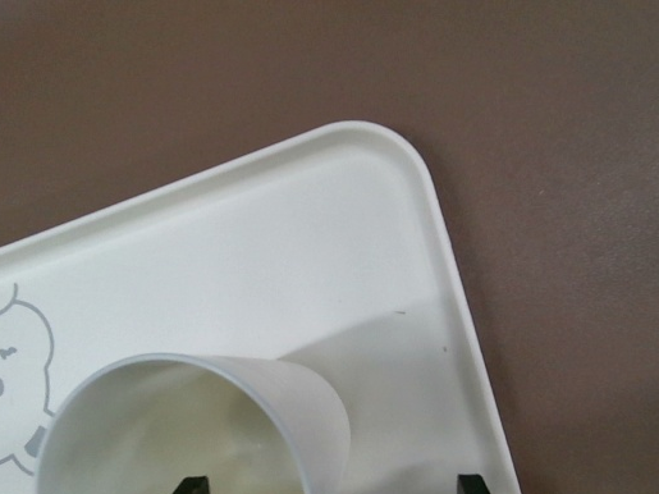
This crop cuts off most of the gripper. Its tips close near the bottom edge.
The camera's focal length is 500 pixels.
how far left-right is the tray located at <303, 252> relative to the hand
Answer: left 1.4 cm
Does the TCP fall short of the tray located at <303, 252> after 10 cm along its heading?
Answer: nope
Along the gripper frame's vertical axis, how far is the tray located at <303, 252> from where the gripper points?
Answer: up 7.8 cm
